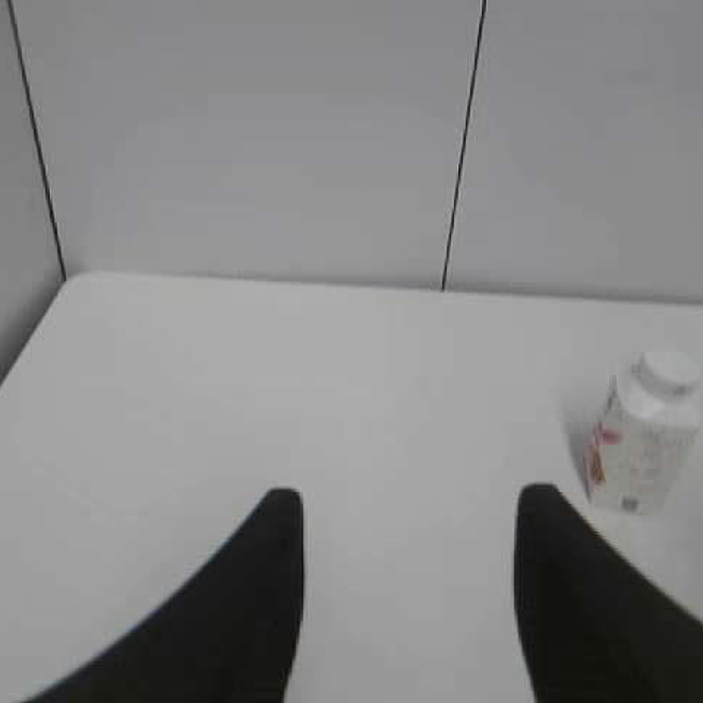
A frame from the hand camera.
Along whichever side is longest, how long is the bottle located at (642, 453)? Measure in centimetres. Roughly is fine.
Lengthwise, the bottle located at (642, 453) comes in at around 11 cm.

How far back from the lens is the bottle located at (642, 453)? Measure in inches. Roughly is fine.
From the lens, the bottle located at (642, 453) is about 18 in away.

